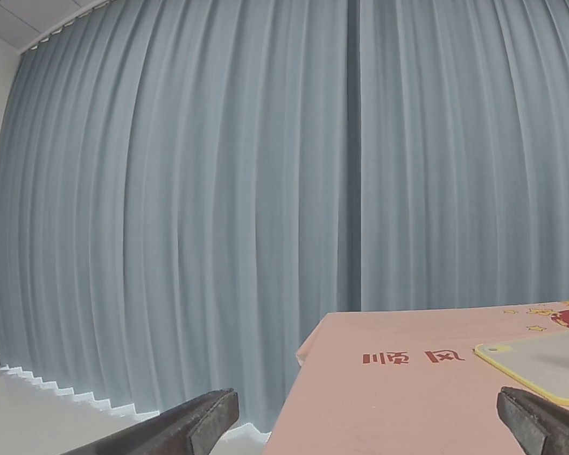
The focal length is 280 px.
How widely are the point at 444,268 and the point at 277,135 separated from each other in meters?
0.961

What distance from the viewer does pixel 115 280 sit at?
1.457 metres

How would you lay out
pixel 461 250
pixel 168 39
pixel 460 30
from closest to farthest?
1. pixel 461 250
2. pixel 460 30
3. pixel 168 39

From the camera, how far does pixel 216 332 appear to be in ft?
4.207

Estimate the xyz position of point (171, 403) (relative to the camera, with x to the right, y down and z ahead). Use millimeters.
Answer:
(-650, 902, 1329)

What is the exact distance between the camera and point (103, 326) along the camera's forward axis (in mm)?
1469

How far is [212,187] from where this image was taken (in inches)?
52.39

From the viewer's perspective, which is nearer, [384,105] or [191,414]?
[191,414]

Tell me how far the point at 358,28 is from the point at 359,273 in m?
1.211

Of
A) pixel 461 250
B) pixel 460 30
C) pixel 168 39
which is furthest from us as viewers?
pixel 168 39

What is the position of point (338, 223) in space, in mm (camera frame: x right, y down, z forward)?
(220, -19, 1139)

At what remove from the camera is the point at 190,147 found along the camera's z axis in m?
1.401

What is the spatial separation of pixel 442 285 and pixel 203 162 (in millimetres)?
1247

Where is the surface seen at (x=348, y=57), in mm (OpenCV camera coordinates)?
(270, -831, 1240)

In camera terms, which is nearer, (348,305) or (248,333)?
(348,305)

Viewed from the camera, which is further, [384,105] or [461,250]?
[384,105]

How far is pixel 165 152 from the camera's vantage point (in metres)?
1.436

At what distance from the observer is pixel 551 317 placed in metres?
0.397

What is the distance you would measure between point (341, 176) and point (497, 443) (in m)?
1.106

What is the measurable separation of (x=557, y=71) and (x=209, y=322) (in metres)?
2.261

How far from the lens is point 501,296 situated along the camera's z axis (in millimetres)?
958

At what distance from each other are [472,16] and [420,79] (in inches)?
22.06

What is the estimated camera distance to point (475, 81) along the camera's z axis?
1082 millimetres
